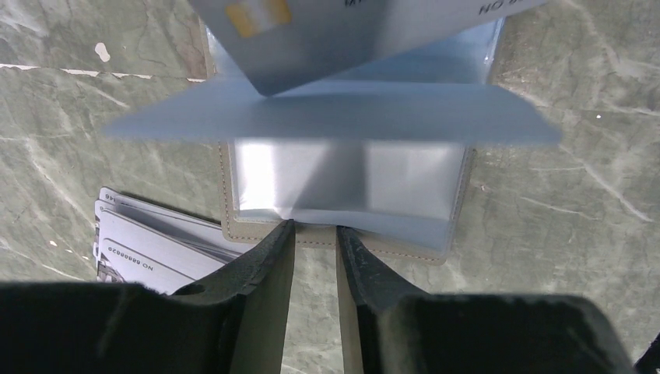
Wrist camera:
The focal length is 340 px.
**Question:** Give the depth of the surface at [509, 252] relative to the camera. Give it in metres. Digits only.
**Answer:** 0.148

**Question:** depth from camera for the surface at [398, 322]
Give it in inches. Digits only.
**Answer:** 1.5

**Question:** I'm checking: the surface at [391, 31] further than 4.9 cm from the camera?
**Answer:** yes

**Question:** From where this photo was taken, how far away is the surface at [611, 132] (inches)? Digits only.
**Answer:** 4.7

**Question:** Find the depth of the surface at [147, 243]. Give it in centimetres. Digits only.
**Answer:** 16.7

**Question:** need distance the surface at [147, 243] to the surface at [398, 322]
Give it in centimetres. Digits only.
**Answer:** 16.3

